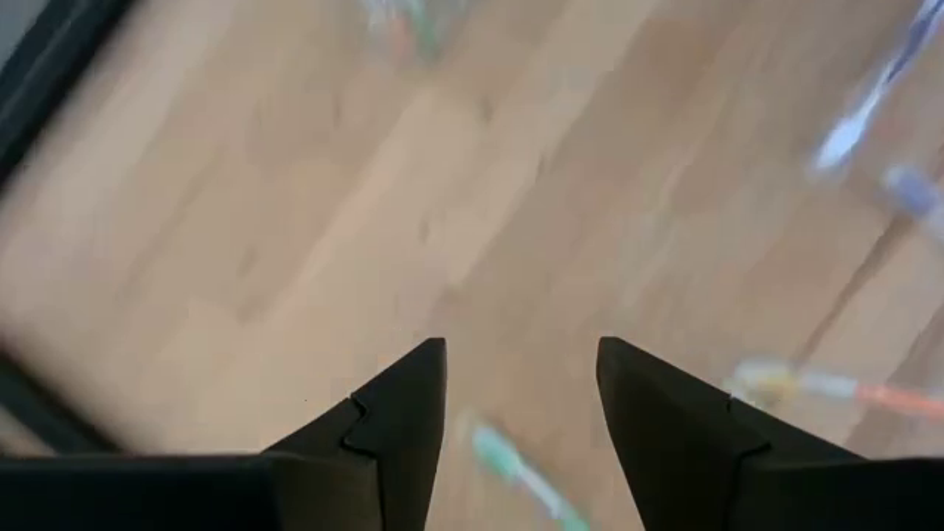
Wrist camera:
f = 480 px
### What is the distance that the fingertips are from the green toothbrush at (496, 450)?
0.198 m.

